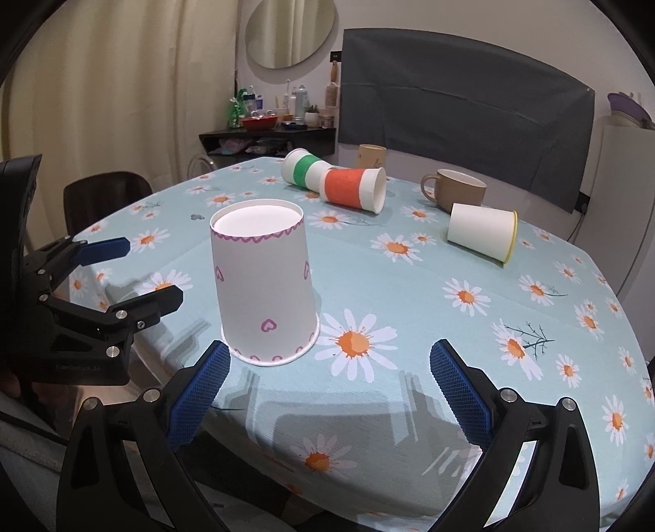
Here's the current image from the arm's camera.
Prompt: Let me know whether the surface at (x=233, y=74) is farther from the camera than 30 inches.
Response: yes

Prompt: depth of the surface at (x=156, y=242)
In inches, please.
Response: approx. 11.0 inches

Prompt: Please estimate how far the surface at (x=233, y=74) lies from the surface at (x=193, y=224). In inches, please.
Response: approx. 53.6 inches

